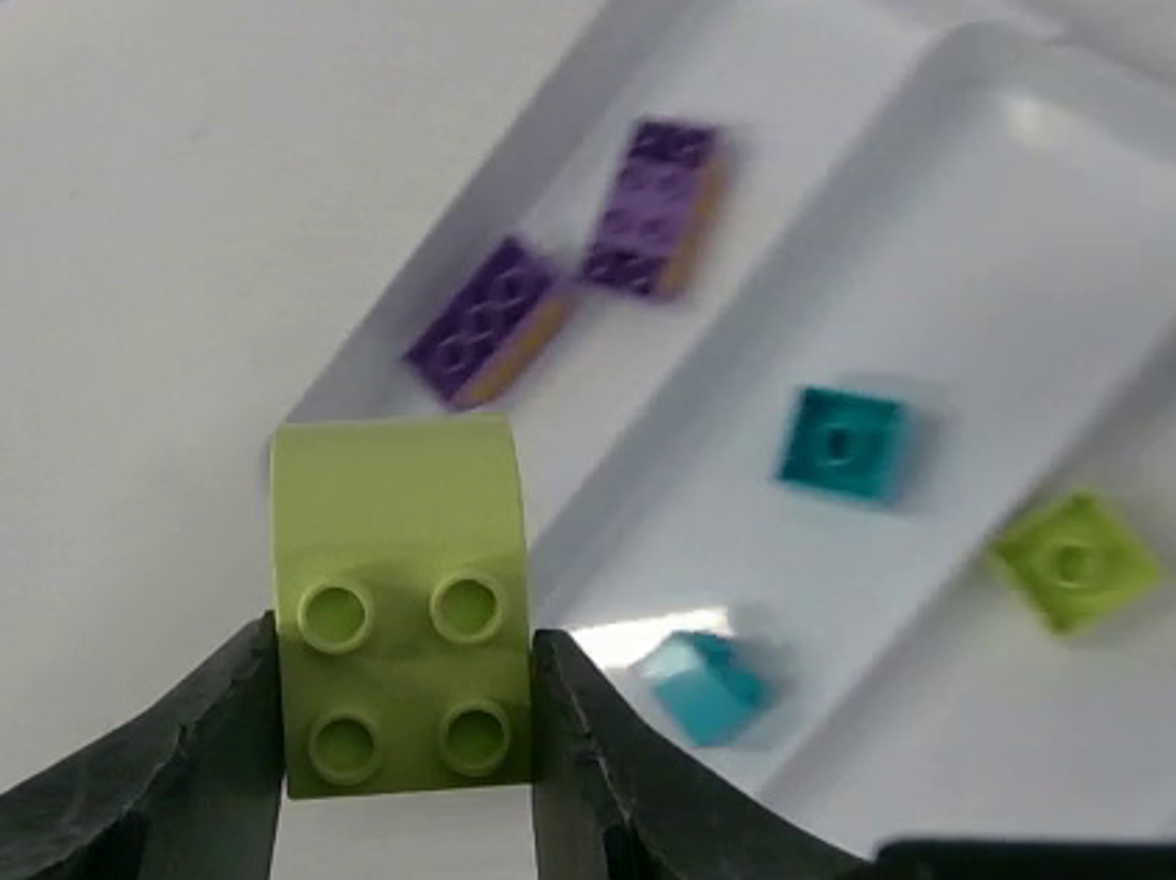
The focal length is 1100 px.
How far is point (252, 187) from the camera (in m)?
0.494
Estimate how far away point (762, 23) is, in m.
0.383
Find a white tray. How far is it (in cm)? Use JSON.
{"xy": [987, 229], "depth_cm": 33.5}
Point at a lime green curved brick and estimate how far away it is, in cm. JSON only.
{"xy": [399, 516], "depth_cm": 13.3}
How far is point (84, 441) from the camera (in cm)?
51.8
